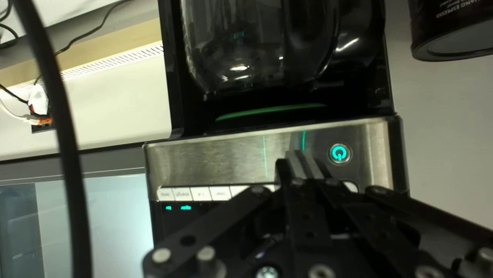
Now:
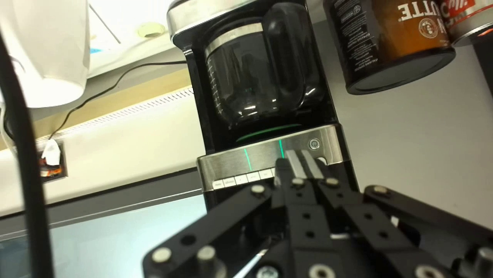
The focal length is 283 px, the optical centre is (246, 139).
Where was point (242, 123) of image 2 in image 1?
[223, 93]
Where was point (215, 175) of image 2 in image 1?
[165, 177]
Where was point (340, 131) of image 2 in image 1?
[397, 128]
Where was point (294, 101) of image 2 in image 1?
[313, 63]
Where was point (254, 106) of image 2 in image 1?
[245, 66]
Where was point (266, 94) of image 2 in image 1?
[268, 45]
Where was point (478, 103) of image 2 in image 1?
out of view
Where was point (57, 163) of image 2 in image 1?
[44, 112]
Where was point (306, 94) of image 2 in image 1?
[336, 50]
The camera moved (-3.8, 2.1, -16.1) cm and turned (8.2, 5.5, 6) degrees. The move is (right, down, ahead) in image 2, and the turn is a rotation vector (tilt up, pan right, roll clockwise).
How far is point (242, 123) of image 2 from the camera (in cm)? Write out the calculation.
In image 1: (223, 93)
Lens distortion: small
With the camera's turn undone = (223, 93) rotated by (-8.2, -5.5, -6) degrees = (193, 138)
Disparity in x = 193 - 242 = -49 px
Pixels from centre = 193 - 246 = -53 px
Depth = (focal length · move right - pixels from centre · move ahead) / disparity = (283 · (-3.8) - (-53) · (-16.1)) / (-49) = (-1075.4 - 853.3) / (-49) = -1928.7 / (-49) = 39.4 cm
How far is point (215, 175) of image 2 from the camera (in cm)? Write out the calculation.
In image 1: (165, 177)
Lens distortion: small
With the camera's turn undone = (165, 177) rotated by (-8.2, -5.5, -6) degrees = (138, 232)
Disparity in x = 138 - 215 = -77 px
Pixels from centre = 138 - 246 = -108 px
Depth = (focal length · move right - pixels from centre · move ahead) / disparity = (283 · (-3.8) - (-108) · (-16.1)) / (-77) = (-1075.4 - 1738.8) / (-77) = -2814.2 / (-77) = 36.5 cm
